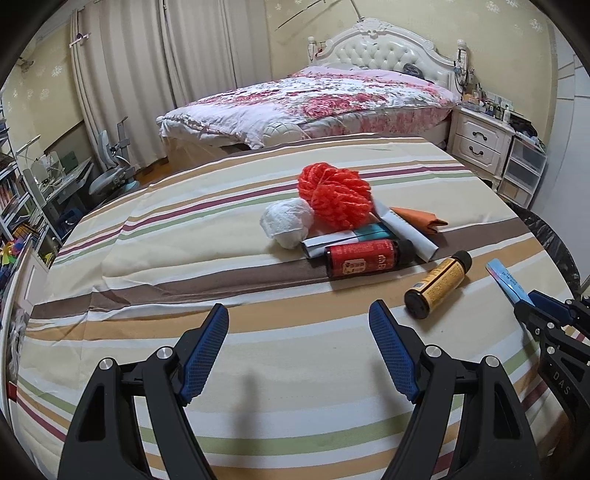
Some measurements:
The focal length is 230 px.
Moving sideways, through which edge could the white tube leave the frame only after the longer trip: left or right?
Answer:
left
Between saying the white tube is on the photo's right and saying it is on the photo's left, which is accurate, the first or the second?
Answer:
the first
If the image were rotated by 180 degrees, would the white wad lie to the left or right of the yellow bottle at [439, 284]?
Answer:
right
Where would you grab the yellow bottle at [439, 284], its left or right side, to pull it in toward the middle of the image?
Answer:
left
